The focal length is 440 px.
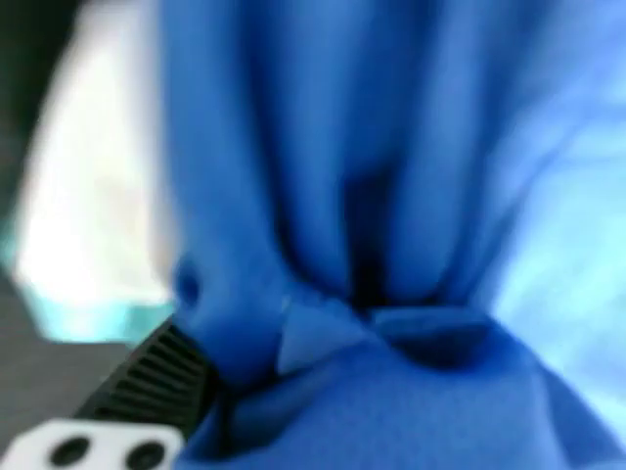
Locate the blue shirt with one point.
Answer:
(373, 175)

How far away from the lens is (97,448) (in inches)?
2.75

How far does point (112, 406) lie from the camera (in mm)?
82

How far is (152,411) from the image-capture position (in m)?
0.08
